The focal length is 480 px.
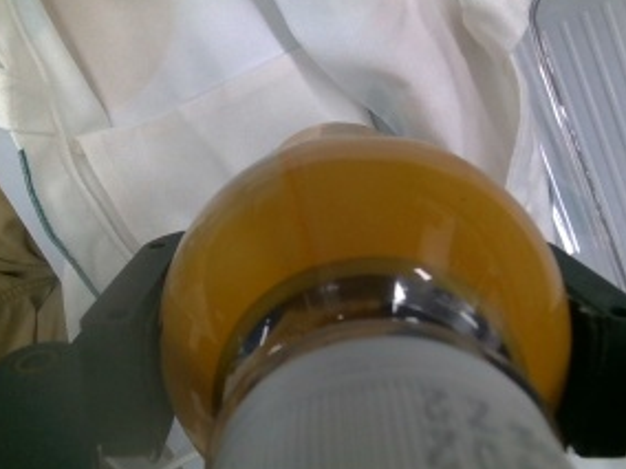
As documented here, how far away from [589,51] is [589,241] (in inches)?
3.84

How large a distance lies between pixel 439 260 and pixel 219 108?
21.3 centimetres

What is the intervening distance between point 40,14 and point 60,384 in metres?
0.221

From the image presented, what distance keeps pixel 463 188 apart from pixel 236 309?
0.134 ft

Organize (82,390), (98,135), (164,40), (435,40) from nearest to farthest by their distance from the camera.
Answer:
(82,390) → (435,40) → (98,135) → (164,40)

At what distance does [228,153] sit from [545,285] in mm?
212

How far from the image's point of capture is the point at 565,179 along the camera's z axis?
0.837 feet

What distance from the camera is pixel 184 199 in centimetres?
26.6

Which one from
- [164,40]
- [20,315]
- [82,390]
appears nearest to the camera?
[82,390]

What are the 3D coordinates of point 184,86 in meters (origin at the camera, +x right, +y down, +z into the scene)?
(-0.071, -0.081, 0.261)

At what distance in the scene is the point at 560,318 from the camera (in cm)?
7.9

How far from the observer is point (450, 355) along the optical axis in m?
0.057

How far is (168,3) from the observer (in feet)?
0.826

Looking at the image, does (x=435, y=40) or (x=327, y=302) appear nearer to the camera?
(x=327, y=302)

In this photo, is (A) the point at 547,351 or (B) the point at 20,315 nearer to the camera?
(A) the point at 547,351

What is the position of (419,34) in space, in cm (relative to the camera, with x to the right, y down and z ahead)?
(4.0, -7.5, 18.1)

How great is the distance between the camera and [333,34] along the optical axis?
0.200 meters

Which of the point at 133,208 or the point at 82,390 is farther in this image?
the point at 133,208

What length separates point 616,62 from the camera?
24.0 centimetres

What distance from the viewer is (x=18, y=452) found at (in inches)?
2.10

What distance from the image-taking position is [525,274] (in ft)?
0.255

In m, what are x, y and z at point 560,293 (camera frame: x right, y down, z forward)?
(0.041, 0.010, 0.080)
